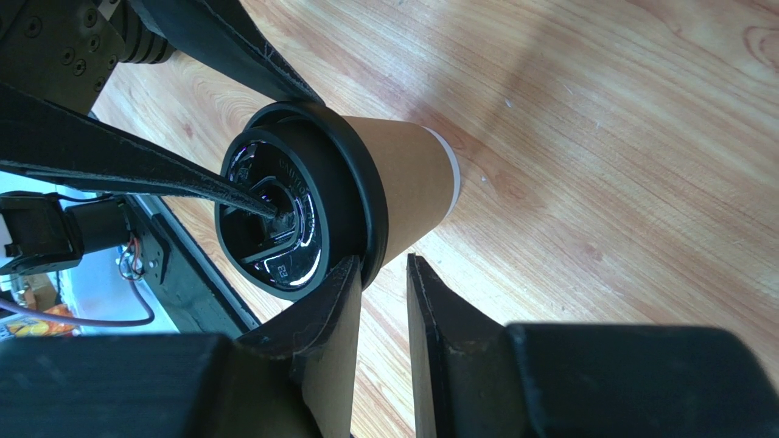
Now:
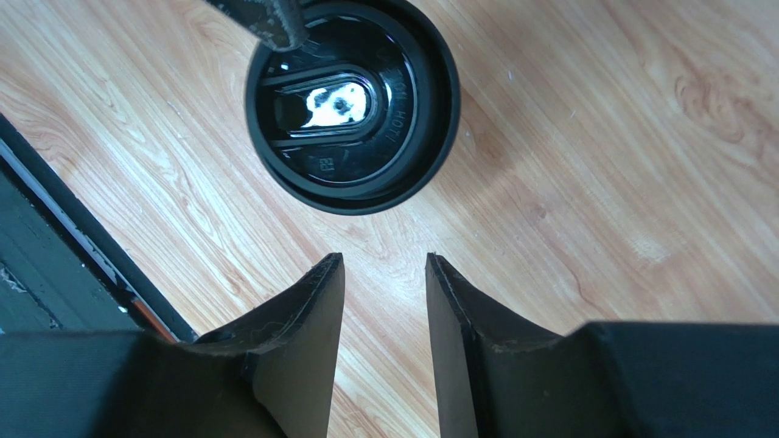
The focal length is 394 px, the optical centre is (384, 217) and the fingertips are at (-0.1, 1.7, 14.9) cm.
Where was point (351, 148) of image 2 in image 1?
[292, 253]
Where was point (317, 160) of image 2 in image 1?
[276, 268]
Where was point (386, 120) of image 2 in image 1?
[303, 221]
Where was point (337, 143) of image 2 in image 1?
[283, 250]
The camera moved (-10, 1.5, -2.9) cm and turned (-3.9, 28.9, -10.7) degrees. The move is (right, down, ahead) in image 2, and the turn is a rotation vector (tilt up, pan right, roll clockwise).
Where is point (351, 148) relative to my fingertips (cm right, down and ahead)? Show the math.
Match in image 1: (292, 253)
Lens distortion: small
Corrected for the turn = (292, 253) rotated by (3.9, -28.9, 10.7) degrees = (26, 187)
Parallax in x = 26 − 351 = -325 px
Pixels from centre = 26 − 384 = -358 px
Depth = (focal length × move right − pixels from centre × move ahead) / parallax = (394 × (-10) − (-358) × (-2.9)) / (-325) = (-3940 − 1038.2) / (-325) = -4978.2 / (-325) = 15.3 cm
Right of the camera = (x − centre x) × depth / focal length = (351 − 384) × 15.3 / 394 = -1.3 cm
Down from the camera = (y − centre y) × depth / focal length = (148 − 217) × 15.3 / 394 = -2.7 cm
Offset = (right, down, depth) − fingertips = (-1.3, -2.7, 15.3) − (-0.1, 1.7, 14.9) = (-1.2, -4.4, 0.4) cm
Is that point where the fingertips would close? no
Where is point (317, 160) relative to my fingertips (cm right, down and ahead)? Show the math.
Match in image 1: (276, 268)
Lens distortion: small
Corrected for the turn = (276, 268) rotated by (3.9, -28.9, 10.7) degrees = (-6, 202)
Parallax in x = -6 − 317 = -323 px
Pixels from centre = -6 − 384 = -390 px
Depth = (focal length × move right − pixels from centre × move ahead) / parallax = (394 × (-10) − (-390) × (-2.9)) / (-323) = (-3940 − 1131) / (-323) = -5071 / (-323) = 15.7 cm
Right of the camera = (x − centre x) × depth / focal length = (317 − 384) × 15.7 / 394 = -2.7 cm
Down from the camera = (y − centre y) × depth / focal length = (160 − 217) × 15.7 / 394 = -2.3 cm
Offset = (right, down, depth) − fingertips = (-2.7, -2.3, 15.7) − (-0.1, 1.7, 14.9) = (-2.6, -4.0, 0.8) cm
Is that point where the fingertips would close? no
